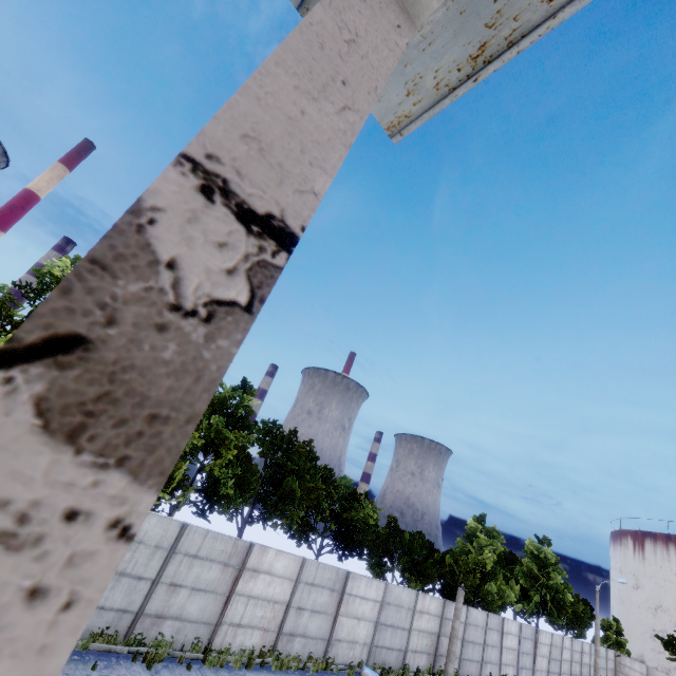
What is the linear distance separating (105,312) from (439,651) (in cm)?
2828

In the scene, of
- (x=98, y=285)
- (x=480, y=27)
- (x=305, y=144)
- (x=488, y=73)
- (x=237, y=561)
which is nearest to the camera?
(x=98, y=285)

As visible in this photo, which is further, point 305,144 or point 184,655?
point 184,655

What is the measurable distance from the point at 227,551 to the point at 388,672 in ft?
37.0

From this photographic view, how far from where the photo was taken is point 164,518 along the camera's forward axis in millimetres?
11961

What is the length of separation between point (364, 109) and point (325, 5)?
1.00 ft

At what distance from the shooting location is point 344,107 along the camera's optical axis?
3.33ft

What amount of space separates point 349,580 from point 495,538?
19609 mm

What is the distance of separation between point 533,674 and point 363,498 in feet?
67.3

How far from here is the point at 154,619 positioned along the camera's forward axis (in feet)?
37.7

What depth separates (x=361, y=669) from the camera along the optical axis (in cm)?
1576

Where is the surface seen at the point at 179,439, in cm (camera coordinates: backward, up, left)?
(-60, -18, 28)

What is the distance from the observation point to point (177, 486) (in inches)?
627

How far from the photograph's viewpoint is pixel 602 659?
37.2m

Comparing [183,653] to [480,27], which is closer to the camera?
[480,27]

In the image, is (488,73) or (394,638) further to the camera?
(394,638)

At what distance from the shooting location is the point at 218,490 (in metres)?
15.9

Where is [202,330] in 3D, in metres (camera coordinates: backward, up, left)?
(-0.65, 0.02, 0.26)

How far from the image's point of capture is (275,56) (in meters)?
0.87

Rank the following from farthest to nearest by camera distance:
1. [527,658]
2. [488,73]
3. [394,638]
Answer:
[527,658] → [394,638] → [488,73]

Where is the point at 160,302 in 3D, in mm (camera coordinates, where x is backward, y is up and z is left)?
(-612, 64, 322)

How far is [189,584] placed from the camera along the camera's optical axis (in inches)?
483

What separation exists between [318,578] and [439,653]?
11519mm
